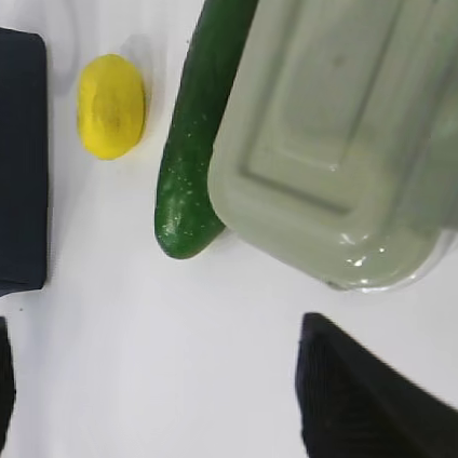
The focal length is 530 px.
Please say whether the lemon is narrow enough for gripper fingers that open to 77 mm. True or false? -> true
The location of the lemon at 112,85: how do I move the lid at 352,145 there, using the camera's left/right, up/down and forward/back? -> left by 92 mm, up by 67 mm, forward by 164 mm
